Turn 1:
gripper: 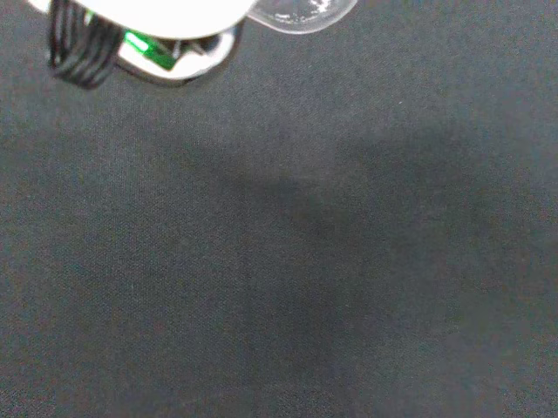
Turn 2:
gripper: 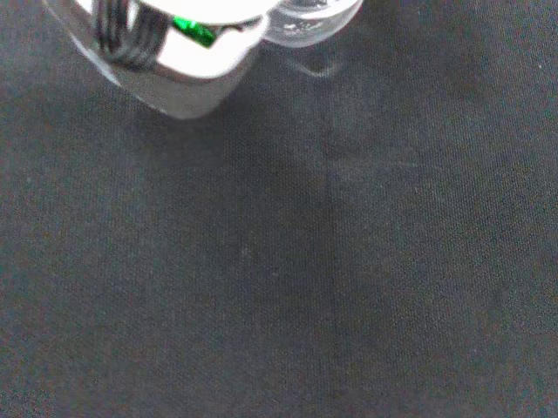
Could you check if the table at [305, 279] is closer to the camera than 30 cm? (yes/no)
Yes
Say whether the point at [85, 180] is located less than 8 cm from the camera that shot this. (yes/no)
No
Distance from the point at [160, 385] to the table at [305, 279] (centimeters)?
They're about 4.1 cm apart.
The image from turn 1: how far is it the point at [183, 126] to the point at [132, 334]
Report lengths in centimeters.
7.6 cm
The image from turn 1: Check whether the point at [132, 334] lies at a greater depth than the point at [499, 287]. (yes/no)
No
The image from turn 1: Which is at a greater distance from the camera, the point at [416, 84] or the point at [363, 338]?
The point at [416, 84], it's more distant.
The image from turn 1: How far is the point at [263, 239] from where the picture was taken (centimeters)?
The depth is 18.8 cm.
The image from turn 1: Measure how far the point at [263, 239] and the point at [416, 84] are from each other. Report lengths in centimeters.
Around 9.5 cm.
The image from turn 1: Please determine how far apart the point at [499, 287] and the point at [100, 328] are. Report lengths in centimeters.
About 14.1 cm.
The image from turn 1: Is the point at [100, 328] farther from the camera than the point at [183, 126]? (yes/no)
No
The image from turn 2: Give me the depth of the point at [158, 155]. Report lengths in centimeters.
Somewhere near 13.3 cm.
